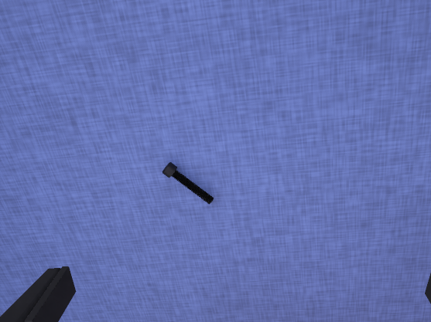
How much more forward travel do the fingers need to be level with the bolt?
Roughly 135 mm.

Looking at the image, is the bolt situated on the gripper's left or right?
Looks like left.

